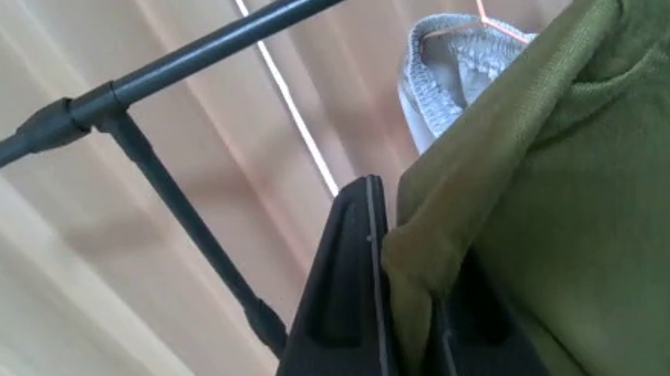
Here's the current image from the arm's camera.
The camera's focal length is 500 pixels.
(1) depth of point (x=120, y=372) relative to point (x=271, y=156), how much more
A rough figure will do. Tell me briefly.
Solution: 6 in.
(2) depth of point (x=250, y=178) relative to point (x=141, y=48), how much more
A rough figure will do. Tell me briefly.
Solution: 4 in.
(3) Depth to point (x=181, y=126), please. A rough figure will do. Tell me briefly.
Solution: About 25 in.
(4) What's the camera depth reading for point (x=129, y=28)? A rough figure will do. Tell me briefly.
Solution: Somewhere near 23 in.
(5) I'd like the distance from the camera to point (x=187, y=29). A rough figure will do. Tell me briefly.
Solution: Approximately 23 in.
